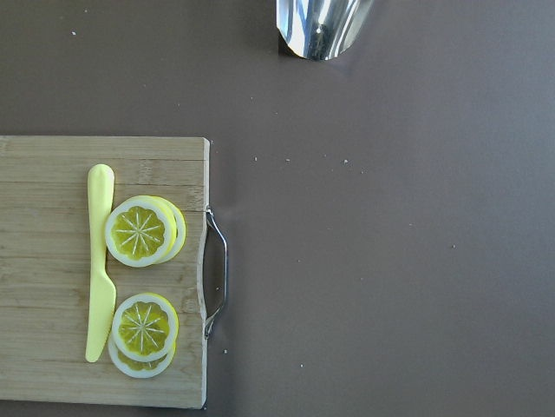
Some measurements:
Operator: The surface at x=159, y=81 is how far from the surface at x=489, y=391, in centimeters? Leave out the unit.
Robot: 40.8
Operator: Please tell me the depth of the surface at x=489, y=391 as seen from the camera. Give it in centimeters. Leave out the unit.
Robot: 35.6
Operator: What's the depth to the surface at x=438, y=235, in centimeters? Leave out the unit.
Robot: 35.8
